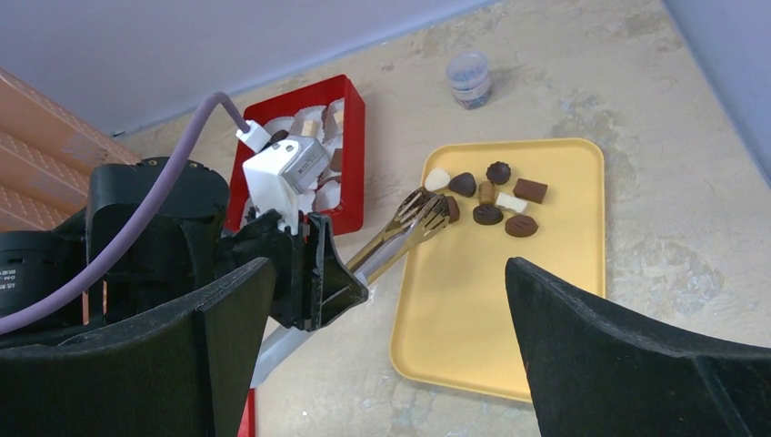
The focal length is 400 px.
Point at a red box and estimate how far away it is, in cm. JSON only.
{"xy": [335, 88], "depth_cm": 63.8}
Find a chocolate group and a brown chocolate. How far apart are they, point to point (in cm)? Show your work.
Chocolate group: at (488, 216), depth ≈ 47.1 cm
Brown chocolate: at (528, 188), depth ≈ 46.5 cm
Difference across the image ≈ 5.6 cm
Depth difference = 47.1 - 46.5 = 0.6 cm
Straight-line distance = √(difference across the image² + depth difference²) = √(5.6² + 0.6²) = 5.6 cm
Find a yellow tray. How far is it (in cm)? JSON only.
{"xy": [454, 339], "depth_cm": 43.9}
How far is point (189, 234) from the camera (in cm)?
21.9
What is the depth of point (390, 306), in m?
0.485
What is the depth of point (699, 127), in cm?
44.1
